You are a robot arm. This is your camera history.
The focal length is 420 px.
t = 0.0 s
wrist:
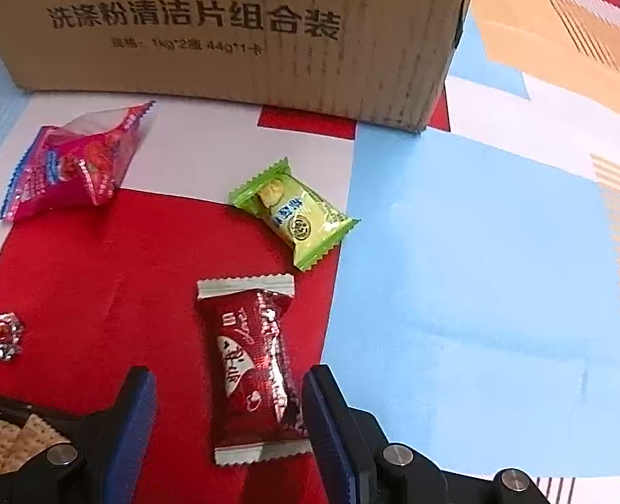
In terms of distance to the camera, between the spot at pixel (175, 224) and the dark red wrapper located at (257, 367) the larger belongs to the spot at pixel (175, 224).
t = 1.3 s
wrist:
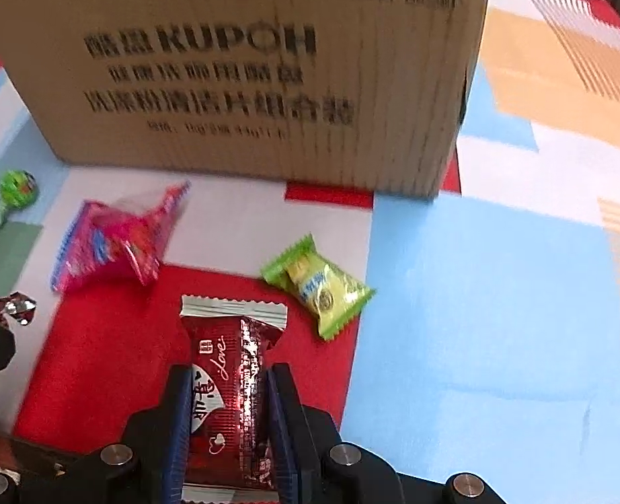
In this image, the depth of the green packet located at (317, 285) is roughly one hundred seventy-four millimetres.
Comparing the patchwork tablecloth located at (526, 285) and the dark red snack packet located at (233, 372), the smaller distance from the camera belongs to the dark red snack packet.
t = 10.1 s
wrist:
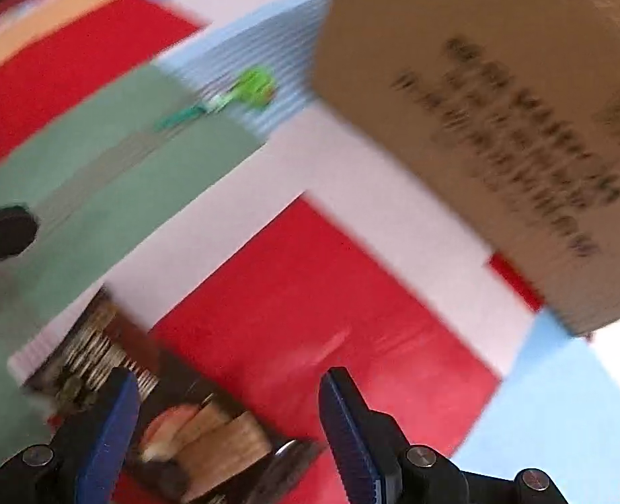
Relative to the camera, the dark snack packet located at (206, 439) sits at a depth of one hundred forty-five millimetres.
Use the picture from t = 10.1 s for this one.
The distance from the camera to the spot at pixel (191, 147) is two hundred eighteen millimetres.
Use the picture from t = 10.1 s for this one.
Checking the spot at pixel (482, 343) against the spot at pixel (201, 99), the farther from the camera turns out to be the spot at pixel (201, 99).
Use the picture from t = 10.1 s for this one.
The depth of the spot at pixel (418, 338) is one hundred ninety-seven millimetres.
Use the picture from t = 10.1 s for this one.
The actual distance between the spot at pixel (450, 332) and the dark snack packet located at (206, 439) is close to one hundred twenty-nine millimetres.
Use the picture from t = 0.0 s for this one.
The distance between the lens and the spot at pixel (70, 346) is one hundred thirty-six millimetres.
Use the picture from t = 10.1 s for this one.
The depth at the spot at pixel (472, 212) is two hundred twenty-one millimetres.
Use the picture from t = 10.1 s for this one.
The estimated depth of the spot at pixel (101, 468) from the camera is seventy-three millimetres.
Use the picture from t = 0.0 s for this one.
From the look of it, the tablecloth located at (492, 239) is one hundred seventy-two millimetres from the camera.
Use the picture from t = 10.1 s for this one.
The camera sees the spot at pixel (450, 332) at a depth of two hundred one millimetres.
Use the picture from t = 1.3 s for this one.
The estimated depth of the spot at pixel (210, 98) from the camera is one hundred seventy-one millimetres.
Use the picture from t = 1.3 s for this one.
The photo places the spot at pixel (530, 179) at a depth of two hundred twenty-two millimetres.
